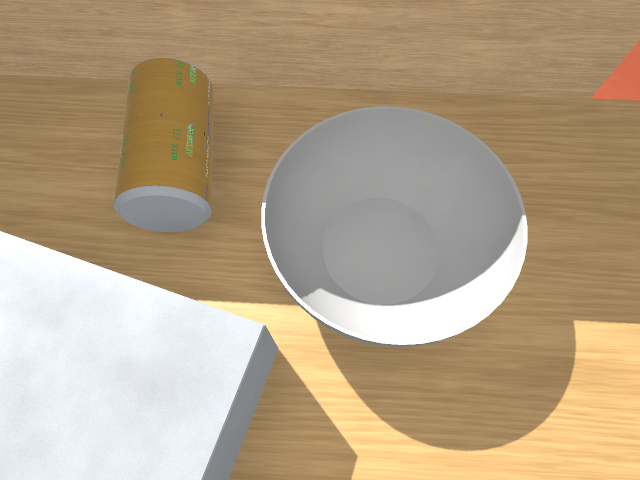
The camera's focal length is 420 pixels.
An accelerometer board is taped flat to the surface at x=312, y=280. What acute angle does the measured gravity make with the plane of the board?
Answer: 45°
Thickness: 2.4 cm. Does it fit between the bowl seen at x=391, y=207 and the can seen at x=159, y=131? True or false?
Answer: True
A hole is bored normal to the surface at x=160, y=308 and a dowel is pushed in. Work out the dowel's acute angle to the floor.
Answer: 90°
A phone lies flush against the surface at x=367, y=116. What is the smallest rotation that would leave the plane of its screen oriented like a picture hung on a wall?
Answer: 4°
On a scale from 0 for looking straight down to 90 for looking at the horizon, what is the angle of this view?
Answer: 23°
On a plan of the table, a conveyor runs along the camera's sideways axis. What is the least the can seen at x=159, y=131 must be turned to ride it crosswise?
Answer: 5°
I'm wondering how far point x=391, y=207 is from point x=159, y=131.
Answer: 18.2 cm
